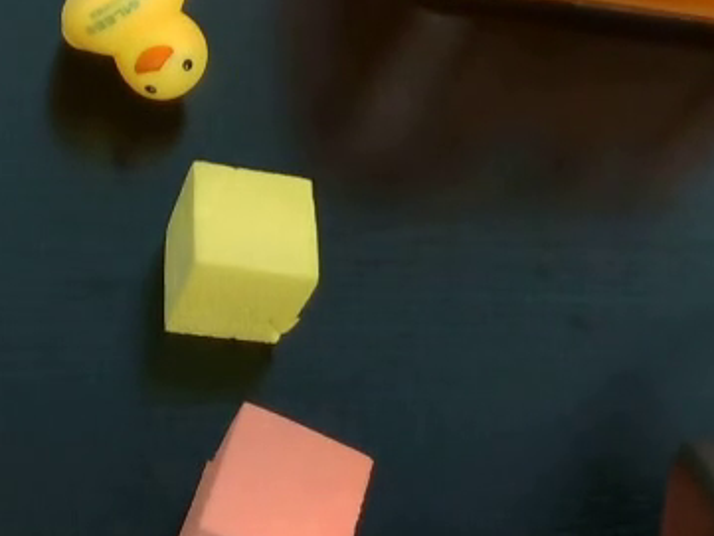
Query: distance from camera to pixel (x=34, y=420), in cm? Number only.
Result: 32.1
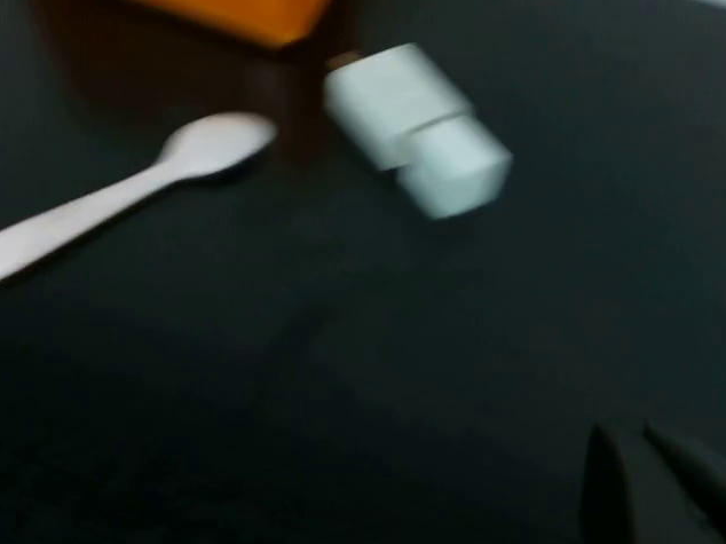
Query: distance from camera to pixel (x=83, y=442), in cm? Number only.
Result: 27.4
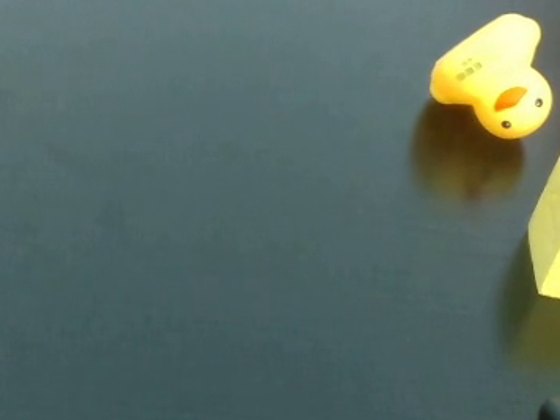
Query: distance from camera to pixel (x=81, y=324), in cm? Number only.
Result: 28.7
